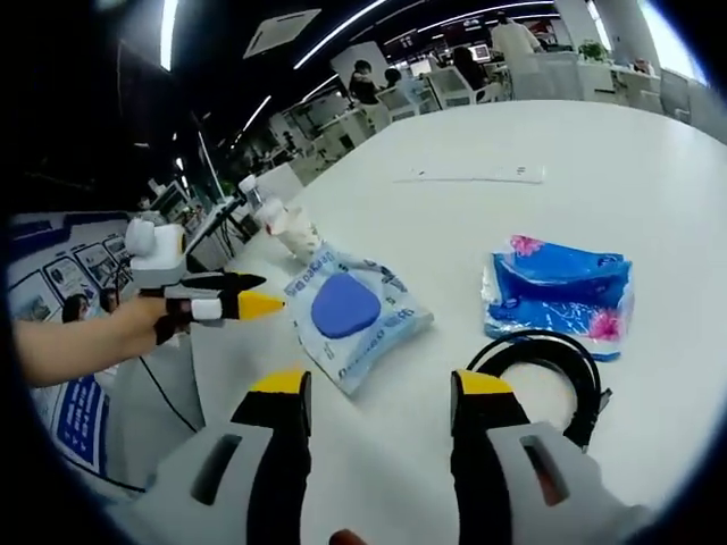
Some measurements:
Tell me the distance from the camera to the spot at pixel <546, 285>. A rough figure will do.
About 6 inches
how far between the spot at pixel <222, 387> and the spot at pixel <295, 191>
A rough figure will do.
About 83 inches
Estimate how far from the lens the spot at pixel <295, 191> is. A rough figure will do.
About 83 inches
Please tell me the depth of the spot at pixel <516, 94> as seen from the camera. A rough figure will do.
About 37 inches
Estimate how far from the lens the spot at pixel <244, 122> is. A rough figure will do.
About 154 inches
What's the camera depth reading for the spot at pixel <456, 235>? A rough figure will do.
About 11 inches
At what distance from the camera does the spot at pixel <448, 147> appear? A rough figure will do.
About 20 inches
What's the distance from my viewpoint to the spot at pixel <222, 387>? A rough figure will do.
About 11 inches
